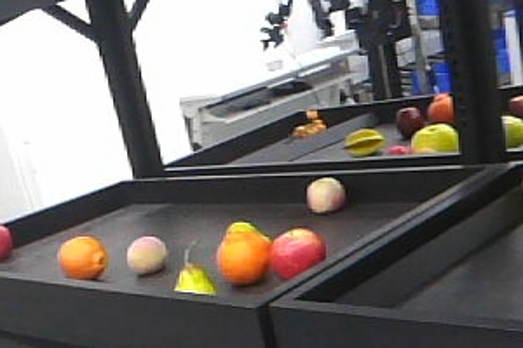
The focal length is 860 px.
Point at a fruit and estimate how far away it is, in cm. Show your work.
Position in the image: (84, 258)
Edges: (58, 257), (107, 257)
Span in pixels = 107 - 58 = 49 px
Real span: about 9.4 cm
Depth = focal length * real span / span in pixels = 860 * 9.4 / 49 = 165.0 cm
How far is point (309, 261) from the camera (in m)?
1.377
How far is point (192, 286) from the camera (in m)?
1.342
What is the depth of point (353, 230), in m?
1.647
